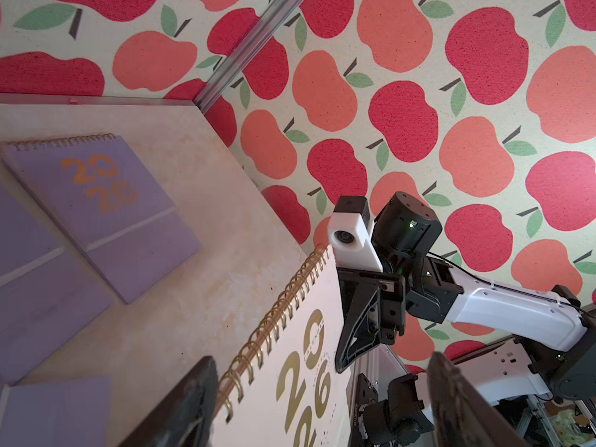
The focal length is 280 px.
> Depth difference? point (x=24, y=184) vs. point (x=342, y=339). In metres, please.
0.094 m
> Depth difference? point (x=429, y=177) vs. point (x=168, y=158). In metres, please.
0.127 m
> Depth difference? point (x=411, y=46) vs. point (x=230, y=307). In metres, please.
0.112 m
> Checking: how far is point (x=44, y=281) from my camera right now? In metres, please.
0.304 m
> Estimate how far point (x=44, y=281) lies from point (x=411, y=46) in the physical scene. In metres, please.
0.723 m
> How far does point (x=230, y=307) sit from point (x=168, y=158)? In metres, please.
0.287 m
